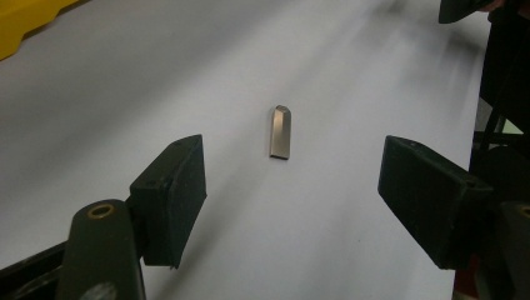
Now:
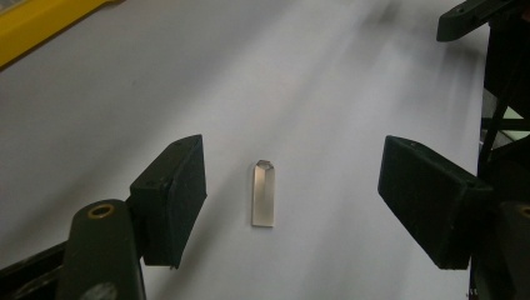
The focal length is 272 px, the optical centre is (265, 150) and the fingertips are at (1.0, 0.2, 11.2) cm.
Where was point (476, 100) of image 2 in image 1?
[474, 90]
